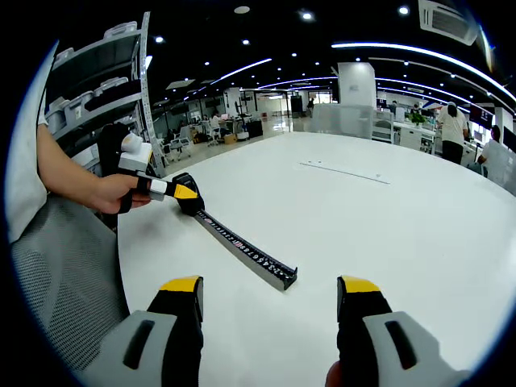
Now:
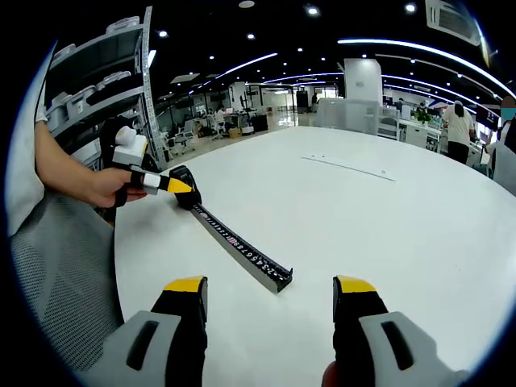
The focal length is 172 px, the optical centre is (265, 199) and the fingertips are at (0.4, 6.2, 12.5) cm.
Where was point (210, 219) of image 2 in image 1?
[215, 225]
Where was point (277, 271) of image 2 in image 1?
[282, 270]
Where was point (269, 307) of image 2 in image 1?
[274, 306]
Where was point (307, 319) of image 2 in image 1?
[311, 318]
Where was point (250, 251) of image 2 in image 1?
[256, 254]
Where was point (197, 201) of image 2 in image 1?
[200, 208]
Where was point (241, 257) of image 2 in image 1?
[247, 259]
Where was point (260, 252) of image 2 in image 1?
[266, 254]
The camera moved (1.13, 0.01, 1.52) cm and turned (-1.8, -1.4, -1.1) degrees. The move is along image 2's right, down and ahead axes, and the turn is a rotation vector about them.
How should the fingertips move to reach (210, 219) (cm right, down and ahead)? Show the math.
Same point in image 1: (215, 225)
Lens distortion: small
With the camera's turn undone = (215, 225) rotated by (1.8, 1.4, 1.1) degrees = (219, 218)
Shift in x = 219 - 210 = 9 px, too small to triangulate
Depth ≈ 29.0 cm
Right of the camera ≈ -9.6 cm
Down from the camera ≈ 3.6 cm
From the fingertips = (right, down, depth) - fingertips = (-9.6, 3.6, 29.0) - (0.4, 6.2, 12.5) = (-10.0, -2.6, 16.5) cm
Would the fingertips close on that exact spot? no
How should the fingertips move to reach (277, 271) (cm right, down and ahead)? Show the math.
Same point in image 1: (282, 270)
Lens distortion: small
With the camera's turn undone = (282, 270) rotated by (1.8, 1.4, 1.1) degrees = (285, 264)
Shift in x = 285 - 277 = 8 px, too small to triangulate
Depth ≈ 18.3 cm
Right of the camera ≈ 1.3 cm
Down from the camera ≈ 8.2 cm
From the fingertips = (right, down, depth) - fingertips = (1.3, 8.2, 18.3) - (0.4, 6.2, 12.5) = (0.9, 2.0, 5.8) cm
Would the fingertips close on that exact spot? no
